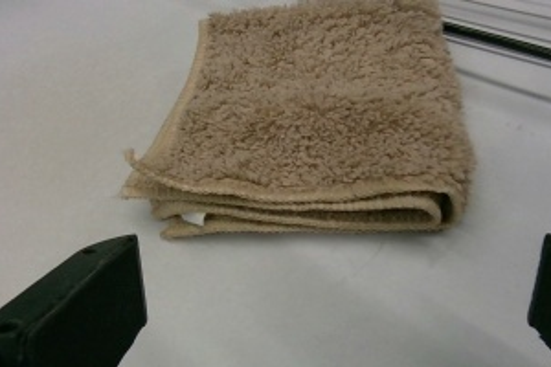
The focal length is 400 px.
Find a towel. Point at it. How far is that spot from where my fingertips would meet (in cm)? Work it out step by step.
Where the fingertips would meet: at (330, 243), depth ≈ 11.2 cm
Towel: at (324, 118), depth ≈ 15.6 cm
Forward = object depth − fingertip depth = 15.6 − 11.2 = 4.4 cm
Right of the fingertips ≈ 0.1 cm
Down from the fingertips ≈ -4.6 cm
Total distance = √(forward² + right² + down²) = √(4.4² + 0.1² + (-4.6)²) = 6.4 cm
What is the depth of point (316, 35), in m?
0.192
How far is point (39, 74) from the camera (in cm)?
25.4
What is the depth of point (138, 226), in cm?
17.0
